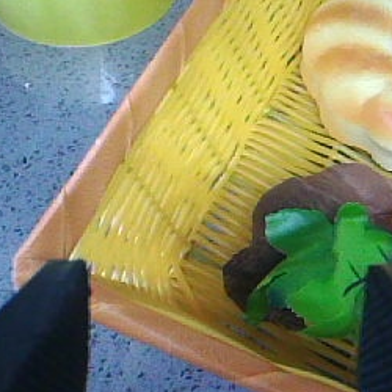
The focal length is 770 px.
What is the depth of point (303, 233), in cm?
27.4
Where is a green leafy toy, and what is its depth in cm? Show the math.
Location: (318, 267)
Edge pixels: (315, 338), (345, 204)
Apparent size = √((345 − 315)² + (338 − 204)²) = 137 px
Actual size ≈ 4.6 cm
Distance = focal length × actual size ÷ apparent size = 770 × 4.6 ÷ 137 = 25.9 cm
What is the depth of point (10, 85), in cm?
38.1
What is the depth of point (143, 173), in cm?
28.0
